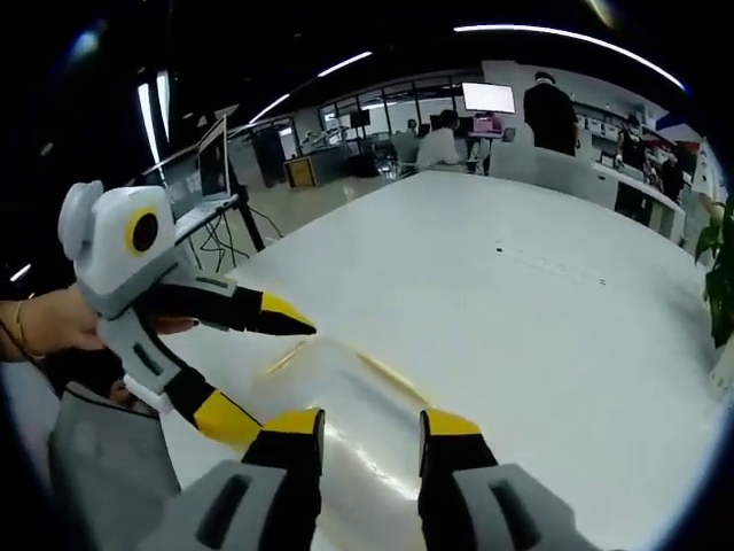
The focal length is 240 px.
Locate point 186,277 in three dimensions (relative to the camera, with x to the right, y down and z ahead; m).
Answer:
(-0.139, -0.012, 0.146)

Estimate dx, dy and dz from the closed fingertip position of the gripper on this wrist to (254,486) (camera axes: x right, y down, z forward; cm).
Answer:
(-4.4, -0.1, -8.2)

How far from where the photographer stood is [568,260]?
1.027 ft

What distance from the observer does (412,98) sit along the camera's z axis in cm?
355.9

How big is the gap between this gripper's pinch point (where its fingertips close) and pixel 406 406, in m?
0.10

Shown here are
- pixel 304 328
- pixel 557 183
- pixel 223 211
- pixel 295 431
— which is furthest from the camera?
pixel 557 183

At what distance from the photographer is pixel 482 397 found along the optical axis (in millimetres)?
195

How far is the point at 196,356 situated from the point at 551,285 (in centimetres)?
55.5

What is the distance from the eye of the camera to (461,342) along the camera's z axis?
249 millimetres

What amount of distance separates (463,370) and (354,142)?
4.94 m

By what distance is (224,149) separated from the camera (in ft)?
1.52

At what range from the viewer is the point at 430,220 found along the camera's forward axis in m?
0.50

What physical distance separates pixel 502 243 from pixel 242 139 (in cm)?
586.0

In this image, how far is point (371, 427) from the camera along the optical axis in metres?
0.20

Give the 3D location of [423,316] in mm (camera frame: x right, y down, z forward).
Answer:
(68, 29, 292)

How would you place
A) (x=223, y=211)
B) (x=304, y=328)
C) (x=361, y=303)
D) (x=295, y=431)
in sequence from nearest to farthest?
(x=295, y=431), (x=304, y=328), (x=361, y=303), (x=223, y=211)

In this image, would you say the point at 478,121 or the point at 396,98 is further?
the point at 396,98

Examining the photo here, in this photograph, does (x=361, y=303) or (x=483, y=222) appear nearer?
(x=361, y=303)

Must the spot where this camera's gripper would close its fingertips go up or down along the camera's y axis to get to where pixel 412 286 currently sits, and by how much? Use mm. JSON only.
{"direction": "up", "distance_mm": 64}

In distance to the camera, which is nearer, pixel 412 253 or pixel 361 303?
pixel 361 303

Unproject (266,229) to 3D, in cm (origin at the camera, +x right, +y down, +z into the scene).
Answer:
(-129.3, -80.5, 280.4)

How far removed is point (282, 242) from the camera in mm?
569

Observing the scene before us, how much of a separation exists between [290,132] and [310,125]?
50.7 centimetres

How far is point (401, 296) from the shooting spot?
0.33 m

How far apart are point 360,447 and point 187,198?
549.5cm

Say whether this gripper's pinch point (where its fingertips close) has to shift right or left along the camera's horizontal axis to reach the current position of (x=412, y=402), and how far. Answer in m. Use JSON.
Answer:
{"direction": "right", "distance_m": 0.030}

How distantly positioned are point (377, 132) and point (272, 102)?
2.49 m
